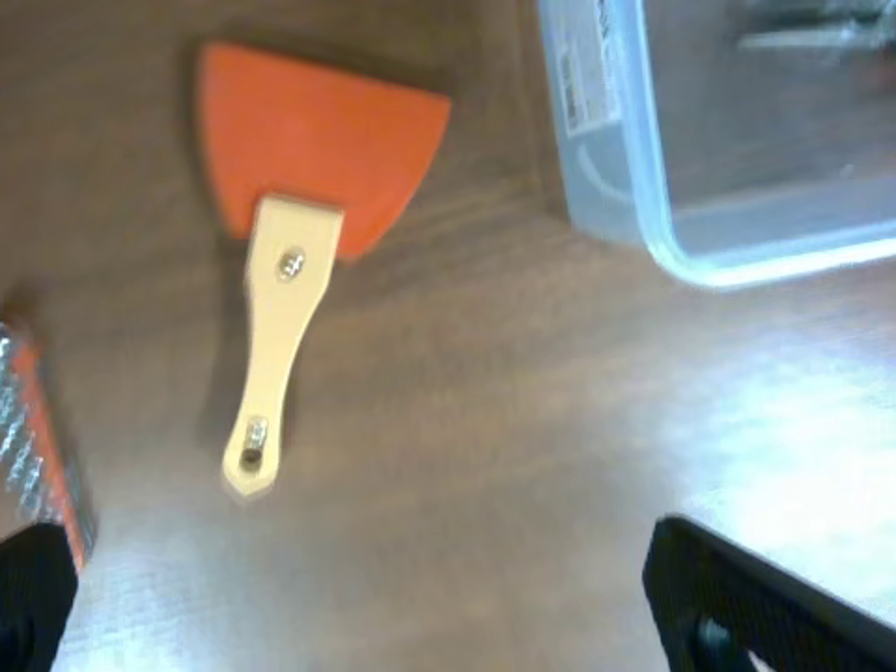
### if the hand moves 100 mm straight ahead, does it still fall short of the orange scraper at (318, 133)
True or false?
True.

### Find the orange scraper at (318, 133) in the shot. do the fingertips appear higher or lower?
Lower.

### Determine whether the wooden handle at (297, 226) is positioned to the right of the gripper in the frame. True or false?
False.

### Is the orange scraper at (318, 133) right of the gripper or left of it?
Left.

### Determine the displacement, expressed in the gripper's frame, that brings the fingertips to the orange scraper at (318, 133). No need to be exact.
2 cm left; 4 cm up; 18 cm forward.

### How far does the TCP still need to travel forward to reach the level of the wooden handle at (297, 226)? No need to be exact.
About 17 cm.

